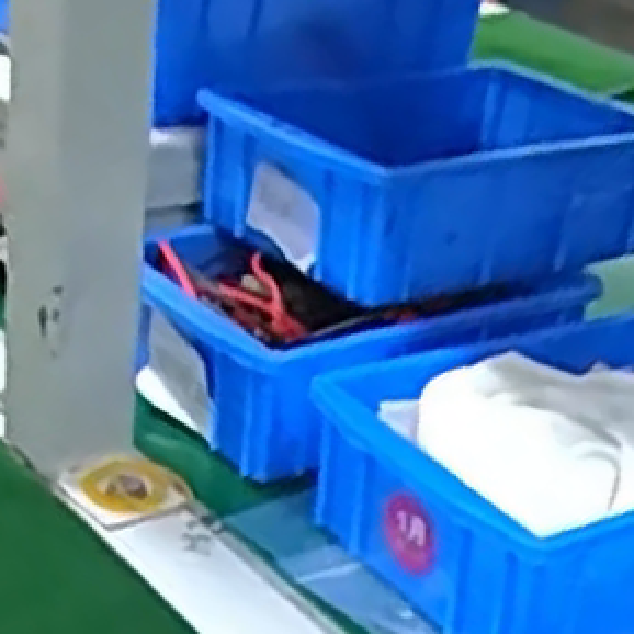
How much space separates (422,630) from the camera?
547 millimetres

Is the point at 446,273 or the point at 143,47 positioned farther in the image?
the point at 446,273

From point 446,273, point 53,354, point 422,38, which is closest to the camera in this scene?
point 53,354

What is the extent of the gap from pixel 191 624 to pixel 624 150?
301 mm

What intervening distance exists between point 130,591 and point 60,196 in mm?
154

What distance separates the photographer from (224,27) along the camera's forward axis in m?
0.699

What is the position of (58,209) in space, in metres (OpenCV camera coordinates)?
(-0.100, -0.041, 0.589)

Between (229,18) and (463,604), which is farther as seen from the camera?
(229,18)

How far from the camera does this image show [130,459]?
2.039 ft

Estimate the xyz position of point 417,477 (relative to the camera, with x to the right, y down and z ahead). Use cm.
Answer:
(3.5, 5.5, 52.7)

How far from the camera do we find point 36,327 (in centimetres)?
59.3

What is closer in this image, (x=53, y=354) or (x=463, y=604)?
(x=463, y=604)

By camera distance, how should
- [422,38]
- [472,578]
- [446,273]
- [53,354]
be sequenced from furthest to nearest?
[422,38] → [446,273] → [53,354] → [472,578]

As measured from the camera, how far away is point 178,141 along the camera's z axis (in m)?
0.700

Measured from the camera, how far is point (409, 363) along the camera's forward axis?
23.93 inches

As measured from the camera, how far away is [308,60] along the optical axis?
0.737m

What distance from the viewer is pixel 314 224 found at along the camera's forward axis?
0.642m

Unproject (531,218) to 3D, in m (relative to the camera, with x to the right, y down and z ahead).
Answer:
(0.094, -0.043, 0.674)

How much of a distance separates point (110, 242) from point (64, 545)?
117 millimetres

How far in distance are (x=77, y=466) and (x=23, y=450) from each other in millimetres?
25

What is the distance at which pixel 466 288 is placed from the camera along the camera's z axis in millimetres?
677

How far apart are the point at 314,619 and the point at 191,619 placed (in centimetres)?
4.6

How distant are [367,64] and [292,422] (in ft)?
0.719
